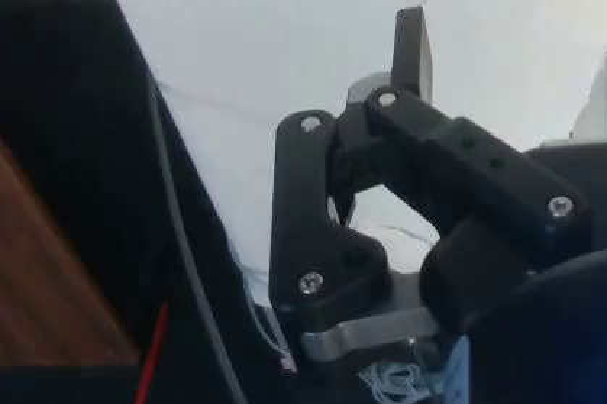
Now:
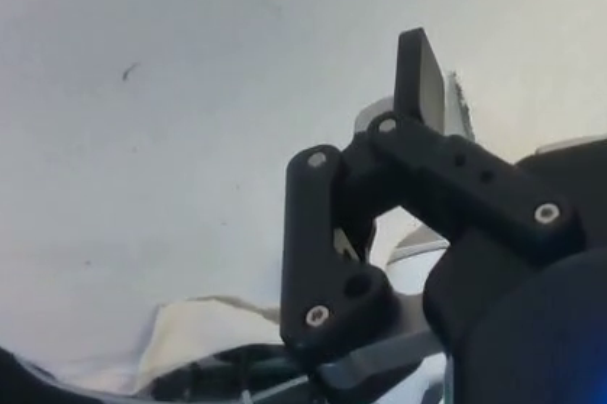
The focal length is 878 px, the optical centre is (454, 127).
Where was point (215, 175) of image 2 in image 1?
[438, 105]
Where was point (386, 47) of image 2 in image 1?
[575, 16]
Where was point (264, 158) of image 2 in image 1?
[473, 97]
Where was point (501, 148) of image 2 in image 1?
out of view
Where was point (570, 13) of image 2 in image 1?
out of view
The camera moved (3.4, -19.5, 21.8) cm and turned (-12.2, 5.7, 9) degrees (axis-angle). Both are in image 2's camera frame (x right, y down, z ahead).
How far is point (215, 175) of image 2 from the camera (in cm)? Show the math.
Match in image 1: (438, 105)
Lens distortion: small
Corrected for the turn = (438, 105) rotated by (12.2, -5.7, -9) degrees = (330, -76)
Shift in y = -76 − 175 = -251 px
Pixels from centre = -76 − 127 = -203 px
Depth = (focal length × move down − pixels from centre × move ahead) ÷ shift = (878 × (-19.5) − (-203) × 21.8) ÷ (-251) = (-17121 − (-4425.4)) ÷ (-251) = -12695.6 ÷ (-251) = 50.6 cm
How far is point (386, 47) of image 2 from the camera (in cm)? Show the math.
Match in image 1: (575, 16)
Lens distortion: small
Corrected for the turn = (575, 16) rotated by (12.2, -5.7, -9) degrees = (456, -192)
Shift in y = -192 − 47 = -239 px
Pixels from centre = -192 − 127 = -319 px
Depth = (focal length × move down − pixels from centre × move ahead) ÷ shift = (878 × (-19.5) − (-319) × 21.8) ÷ (-239) = (-17121 − (-6954.2)) ÷ (-239) = -10166.8 ÷ (-239) = 42.5 cm
